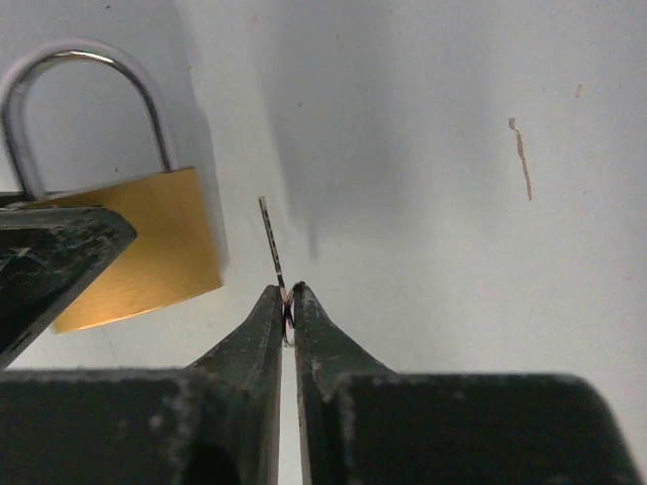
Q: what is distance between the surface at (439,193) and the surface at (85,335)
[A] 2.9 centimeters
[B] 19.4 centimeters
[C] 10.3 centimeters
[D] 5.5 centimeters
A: B
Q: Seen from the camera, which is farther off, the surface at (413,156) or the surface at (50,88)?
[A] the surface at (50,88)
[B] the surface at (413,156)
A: A
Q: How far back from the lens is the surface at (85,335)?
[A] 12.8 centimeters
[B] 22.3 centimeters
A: B
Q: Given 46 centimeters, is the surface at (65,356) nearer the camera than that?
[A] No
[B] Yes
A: B
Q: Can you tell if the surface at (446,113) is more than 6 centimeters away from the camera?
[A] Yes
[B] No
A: A
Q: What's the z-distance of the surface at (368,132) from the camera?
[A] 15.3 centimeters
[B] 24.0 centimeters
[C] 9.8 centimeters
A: A
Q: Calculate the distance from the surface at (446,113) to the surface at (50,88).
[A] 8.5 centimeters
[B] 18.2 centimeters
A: B
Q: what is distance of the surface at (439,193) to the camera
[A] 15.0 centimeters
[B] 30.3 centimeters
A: A
